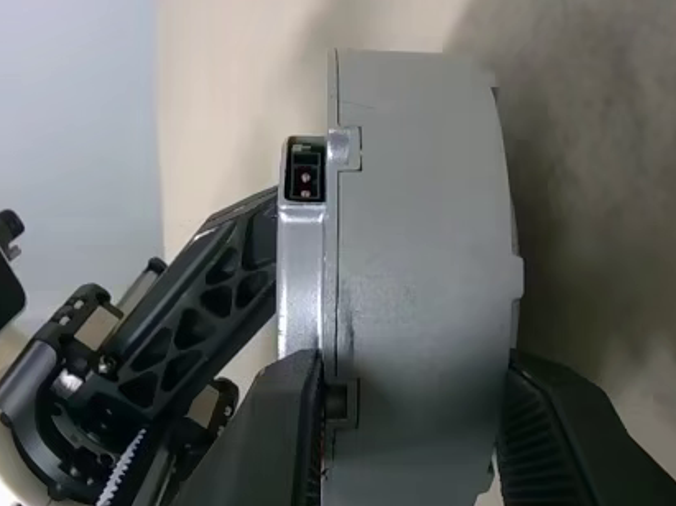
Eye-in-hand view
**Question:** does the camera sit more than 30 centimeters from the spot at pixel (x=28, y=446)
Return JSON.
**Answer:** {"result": false}

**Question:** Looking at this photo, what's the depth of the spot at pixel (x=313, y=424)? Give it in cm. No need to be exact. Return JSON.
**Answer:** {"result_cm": 7}

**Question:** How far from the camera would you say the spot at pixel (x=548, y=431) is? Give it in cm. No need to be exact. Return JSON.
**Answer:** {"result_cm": 7}

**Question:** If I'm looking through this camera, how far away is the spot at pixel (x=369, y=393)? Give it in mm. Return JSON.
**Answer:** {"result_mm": 88}

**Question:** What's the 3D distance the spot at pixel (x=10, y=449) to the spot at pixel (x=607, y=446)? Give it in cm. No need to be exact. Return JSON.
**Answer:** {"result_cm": 15}

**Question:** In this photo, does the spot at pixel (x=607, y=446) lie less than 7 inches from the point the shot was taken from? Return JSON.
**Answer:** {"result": true}

